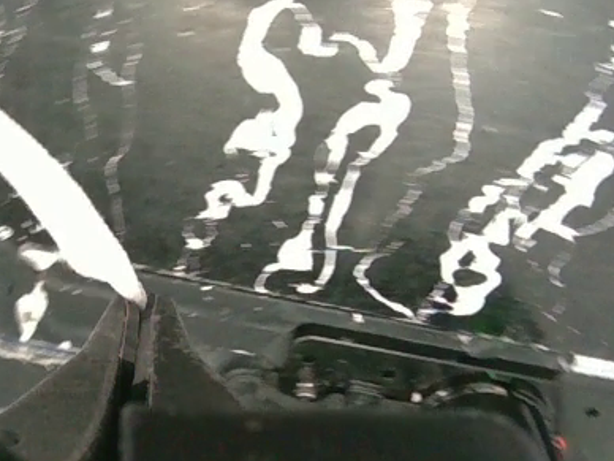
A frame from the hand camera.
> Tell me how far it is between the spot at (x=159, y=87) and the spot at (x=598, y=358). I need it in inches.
Approximately 9.5 inches
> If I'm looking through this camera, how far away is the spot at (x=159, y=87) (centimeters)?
Approximately 26.5 centimeters
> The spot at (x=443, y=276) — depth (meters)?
Approximately 0.323 meters
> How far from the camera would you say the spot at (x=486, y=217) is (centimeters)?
Approximately 30.5 centimeters
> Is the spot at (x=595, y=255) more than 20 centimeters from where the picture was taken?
Yes
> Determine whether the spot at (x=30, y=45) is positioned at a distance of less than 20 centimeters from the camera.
No
